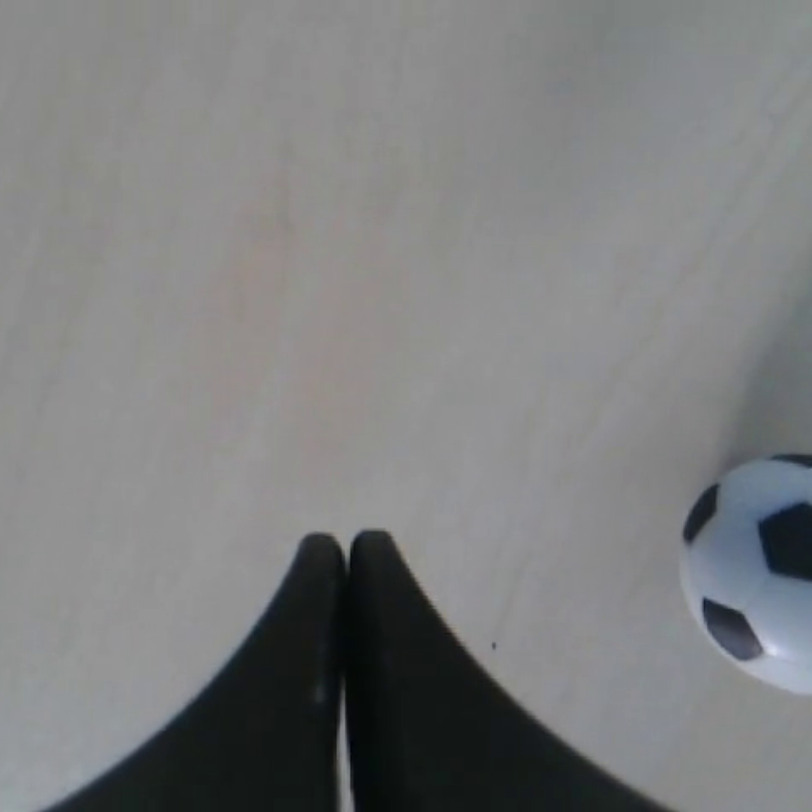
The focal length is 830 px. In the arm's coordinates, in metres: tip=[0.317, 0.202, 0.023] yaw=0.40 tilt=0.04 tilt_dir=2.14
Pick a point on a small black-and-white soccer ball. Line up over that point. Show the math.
Small black-and-white soccer ball: pixel (789, 557)
Going straight down, the gripper lands at: (349, 504)
Offset right in the image ≈ 0.060 m
Offset up in the image ≈ 0.008 m (measured in the arm's xy plane; from this camera angle, the point appears below the landing spot)
Image right, in the arm's axes = (cos(yaw), sin(yaw)) = (cos(0.40), sin(0.40)) = (0.921, 0.389)
Image up, in the arm's axes = (-sin(yaw), cos(yaw)) = (-0.389, 0.921)
Move = offset right × image right + offset up × image up = 0.060 × (0.921, 0.389) + 0.008 × (-0.389, 0.921) = (0.052, 0.031) m
New position = tip + move = (0.317, 0.202) + (0.052, 0.031) = (0.369, 0.233) m
Distance to move = √(0.052² + 0.031²) = 0.061 m
Lined up before the move (within 0.02 m)? 0.061 ≥ 0.02, so no
